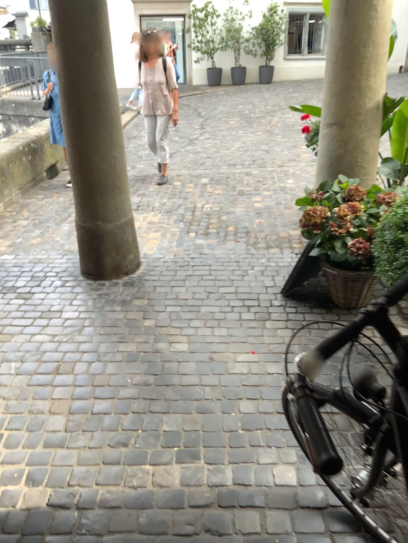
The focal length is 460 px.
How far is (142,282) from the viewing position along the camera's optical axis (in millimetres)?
3260

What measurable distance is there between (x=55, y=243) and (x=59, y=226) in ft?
1.51

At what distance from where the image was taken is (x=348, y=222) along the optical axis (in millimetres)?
2467

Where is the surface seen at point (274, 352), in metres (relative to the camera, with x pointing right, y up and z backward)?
(0.38, -0.46, -2.44)

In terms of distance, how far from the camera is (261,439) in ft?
6.17

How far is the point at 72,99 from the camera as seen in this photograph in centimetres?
281

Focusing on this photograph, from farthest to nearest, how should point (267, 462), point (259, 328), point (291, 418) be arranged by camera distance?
1. point (259, 328)
2. point (267, 462)
3. point (291, 418)

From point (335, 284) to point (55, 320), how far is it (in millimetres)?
1733

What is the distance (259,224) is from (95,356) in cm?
226

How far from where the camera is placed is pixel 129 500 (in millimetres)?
1639

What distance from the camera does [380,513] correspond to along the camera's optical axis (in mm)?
1515

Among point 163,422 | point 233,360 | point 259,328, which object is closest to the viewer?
point 163,422

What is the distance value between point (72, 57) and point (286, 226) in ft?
7.55

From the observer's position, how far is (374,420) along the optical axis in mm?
1077

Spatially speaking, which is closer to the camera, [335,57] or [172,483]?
[172,483]

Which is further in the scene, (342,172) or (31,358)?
(342,172)

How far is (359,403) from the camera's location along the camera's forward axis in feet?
3.60

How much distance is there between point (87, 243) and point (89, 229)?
0.13 metres

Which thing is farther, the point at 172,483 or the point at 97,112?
the point at 97,112

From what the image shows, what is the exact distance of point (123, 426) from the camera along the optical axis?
1.98 m

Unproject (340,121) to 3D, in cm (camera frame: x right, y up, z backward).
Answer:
(84, 89, -280)

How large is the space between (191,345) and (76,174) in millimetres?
1402

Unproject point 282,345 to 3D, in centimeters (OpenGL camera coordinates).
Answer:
(43, -43, -245)
